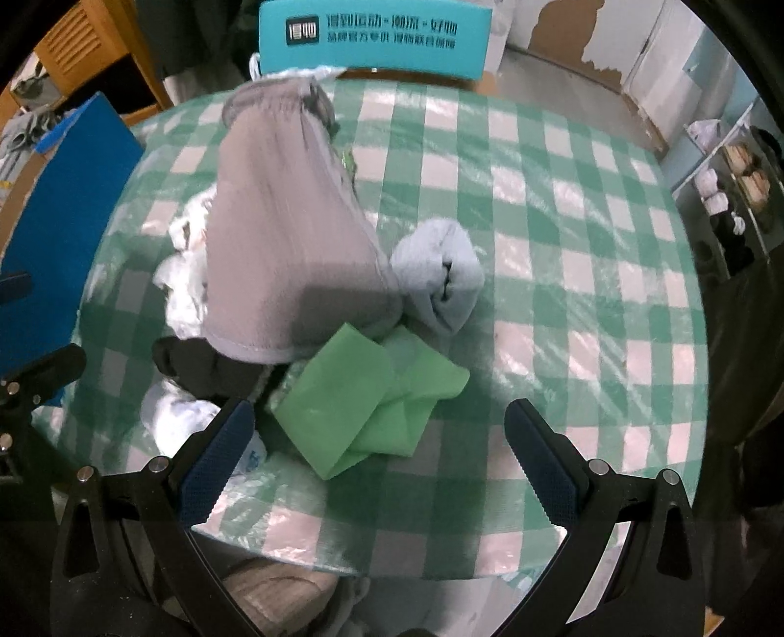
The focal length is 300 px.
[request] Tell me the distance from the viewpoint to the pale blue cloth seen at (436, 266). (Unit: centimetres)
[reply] 15.8cm
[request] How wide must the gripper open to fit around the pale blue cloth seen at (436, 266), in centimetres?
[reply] 4.6cm
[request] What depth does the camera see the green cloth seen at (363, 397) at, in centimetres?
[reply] 14.4cm
